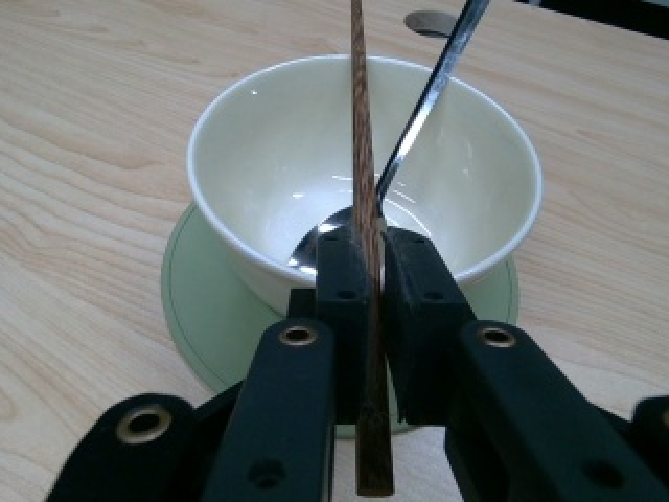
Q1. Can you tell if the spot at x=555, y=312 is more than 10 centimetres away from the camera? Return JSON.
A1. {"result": true}

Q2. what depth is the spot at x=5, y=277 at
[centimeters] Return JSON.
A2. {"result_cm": 20}

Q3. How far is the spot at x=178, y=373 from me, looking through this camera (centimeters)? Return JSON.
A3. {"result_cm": 18}

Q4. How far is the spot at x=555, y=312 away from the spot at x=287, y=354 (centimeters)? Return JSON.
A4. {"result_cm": 17}

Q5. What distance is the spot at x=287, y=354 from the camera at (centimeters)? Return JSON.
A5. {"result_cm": 7}

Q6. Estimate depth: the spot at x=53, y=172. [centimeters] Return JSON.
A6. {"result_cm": 24}

